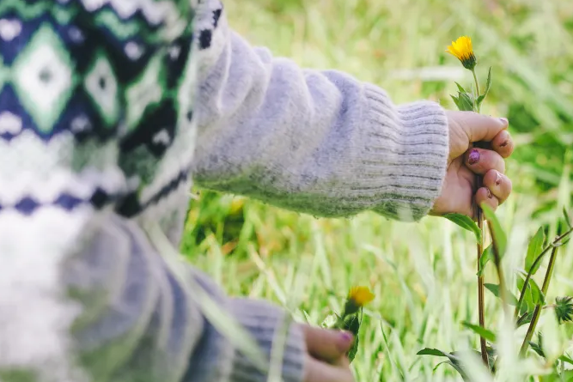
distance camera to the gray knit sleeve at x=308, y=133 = 0.736m.
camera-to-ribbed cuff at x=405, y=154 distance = 0.766m.
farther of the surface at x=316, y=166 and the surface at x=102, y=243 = The surface at x=316, y=166.
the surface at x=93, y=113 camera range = 0.586m.
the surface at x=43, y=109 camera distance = 0.577m.
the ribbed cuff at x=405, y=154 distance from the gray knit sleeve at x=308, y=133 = 0.059m.
